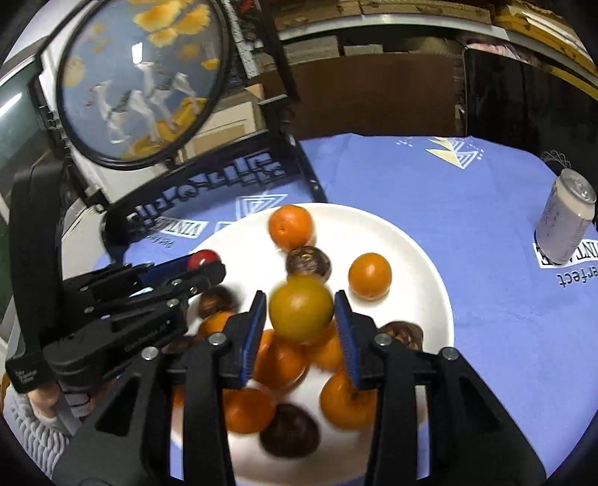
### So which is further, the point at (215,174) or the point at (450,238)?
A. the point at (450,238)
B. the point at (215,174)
B

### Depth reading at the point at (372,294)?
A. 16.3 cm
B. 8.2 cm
A

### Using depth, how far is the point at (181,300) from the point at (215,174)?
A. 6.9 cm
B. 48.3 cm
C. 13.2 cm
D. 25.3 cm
D

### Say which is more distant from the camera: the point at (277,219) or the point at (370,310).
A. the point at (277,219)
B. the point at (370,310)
A

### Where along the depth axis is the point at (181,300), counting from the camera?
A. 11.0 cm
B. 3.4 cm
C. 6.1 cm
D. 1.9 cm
A

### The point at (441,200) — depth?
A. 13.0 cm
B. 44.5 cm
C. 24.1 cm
C

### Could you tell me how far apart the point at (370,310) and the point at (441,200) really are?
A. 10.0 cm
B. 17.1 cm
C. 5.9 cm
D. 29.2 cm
B

